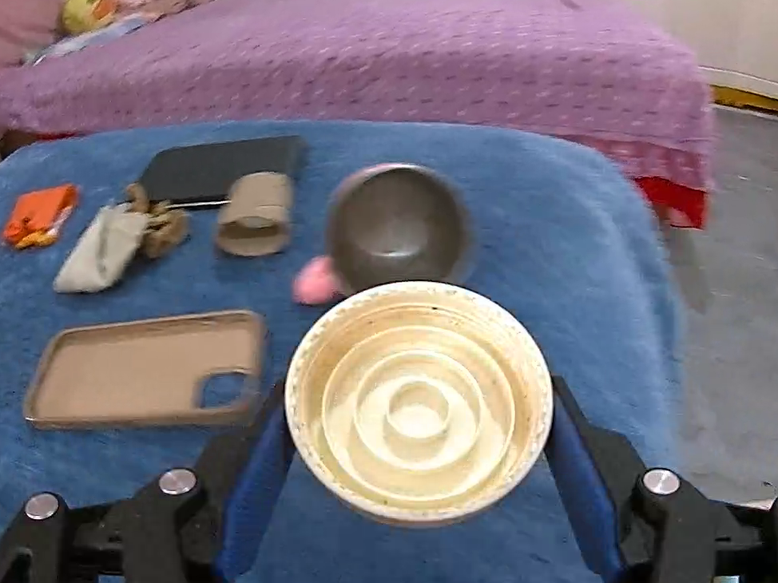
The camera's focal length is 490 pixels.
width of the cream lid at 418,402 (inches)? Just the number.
2.3
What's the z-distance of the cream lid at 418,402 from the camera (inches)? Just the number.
4.2
